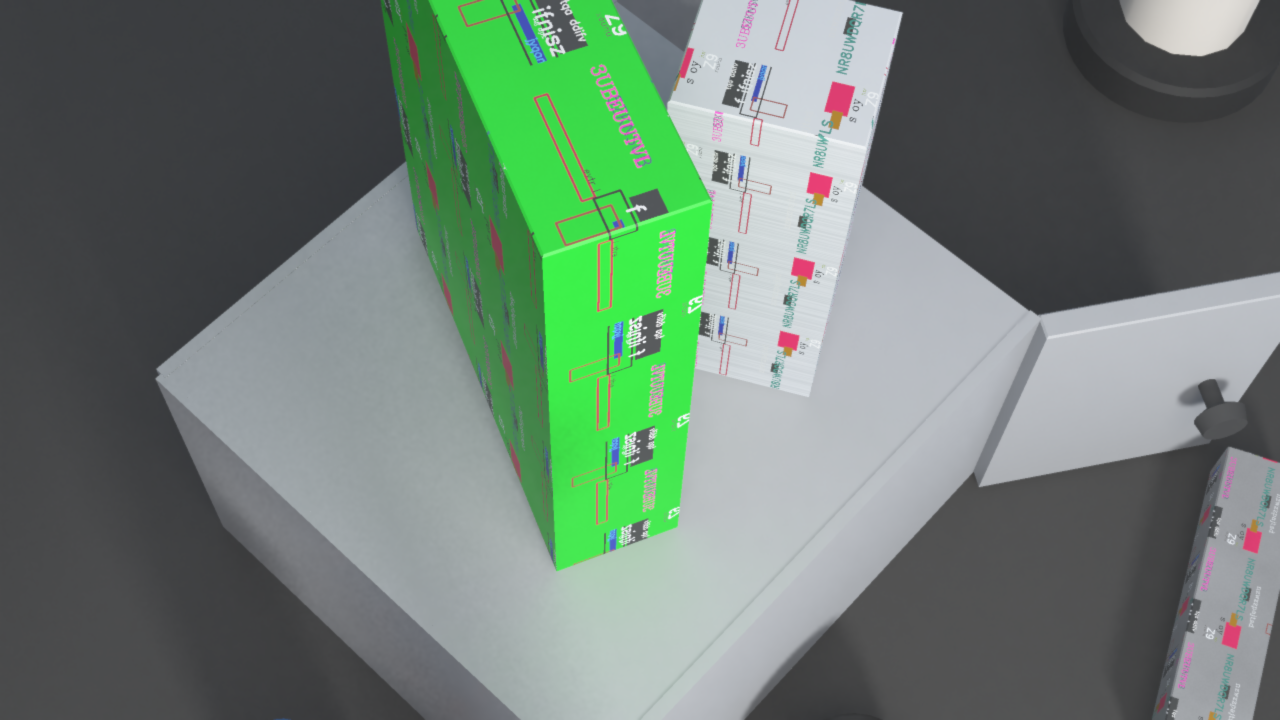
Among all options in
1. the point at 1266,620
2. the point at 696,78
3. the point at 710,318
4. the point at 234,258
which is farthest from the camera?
the point at 234,258

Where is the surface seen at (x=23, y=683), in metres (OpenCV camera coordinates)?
(-0.332, 0.174, 0.985)

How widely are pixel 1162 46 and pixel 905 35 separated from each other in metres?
0.163

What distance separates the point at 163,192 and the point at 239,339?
0.288 meters

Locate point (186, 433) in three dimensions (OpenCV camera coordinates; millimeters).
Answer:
(-226, 37, 911)

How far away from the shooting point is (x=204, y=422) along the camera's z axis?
0.860 m

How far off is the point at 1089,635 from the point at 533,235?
21.39 inches

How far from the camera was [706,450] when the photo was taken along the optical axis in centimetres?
85.9

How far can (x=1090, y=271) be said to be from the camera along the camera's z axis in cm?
112.2

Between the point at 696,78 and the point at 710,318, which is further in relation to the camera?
the point at 710,318

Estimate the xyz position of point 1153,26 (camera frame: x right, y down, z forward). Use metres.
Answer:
(0.323, -0.210, 1.148)

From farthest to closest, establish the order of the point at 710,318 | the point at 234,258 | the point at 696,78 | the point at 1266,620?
the point at 234,258 > the point at 1266,620 > the point at 710,318 > the point at 696,78

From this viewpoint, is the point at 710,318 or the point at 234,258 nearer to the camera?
the point at 710,318

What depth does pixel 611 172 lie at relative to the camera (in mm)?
601

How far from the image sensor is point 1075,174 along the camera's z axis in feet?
3.791

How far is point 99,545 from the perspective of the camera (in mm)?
1023

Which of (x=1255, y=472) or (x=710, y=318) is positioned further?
(x=1255, y=472)

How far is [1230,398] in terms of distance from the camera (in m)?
1.011

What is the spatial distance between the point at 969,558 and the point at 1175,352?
6.80 inches

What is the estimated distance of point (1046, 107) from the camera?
117.9 centimetres

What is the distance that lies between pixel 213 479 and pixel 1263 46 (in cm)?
70.4

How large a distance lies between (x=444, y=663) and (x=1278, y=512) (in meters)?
0.479

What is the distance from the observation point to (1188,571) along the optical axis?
1.025m
